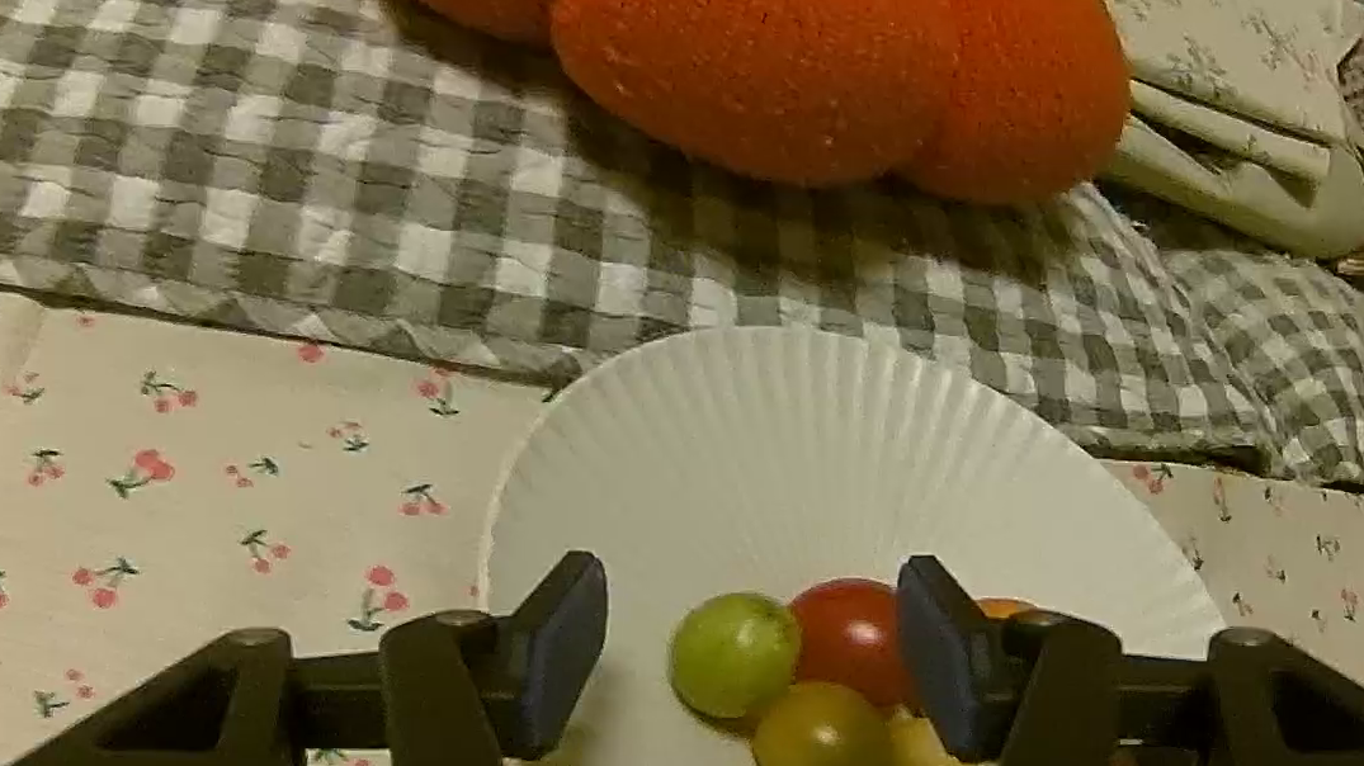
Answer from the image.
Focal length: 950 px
Q1. If a camera's view just spans the green fruit @ (734,653), would the orange pumpkin cushion @ (797,12) at that same distance fit inside it too?
[A] yes
[B] no
A1. B

Q2. Pick true or false: the green fruit @ (734,653) would be the shorter one if set beside the orange pumpkin cushion @ (797,12).
[A] true
[B] false
A2. A

